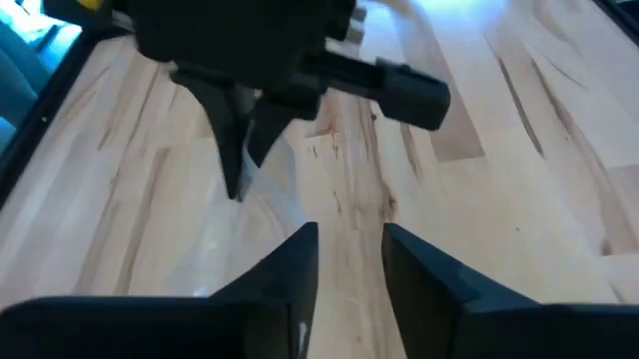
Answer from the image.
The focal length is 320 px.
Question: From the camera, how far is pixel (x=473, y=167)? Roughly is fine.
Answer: 29 cm

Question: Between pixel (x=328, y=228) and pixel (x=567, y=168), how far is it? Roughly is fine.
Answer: 21 cm

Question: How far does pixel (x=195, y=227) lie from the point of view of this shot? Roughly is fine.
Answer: 31 cm

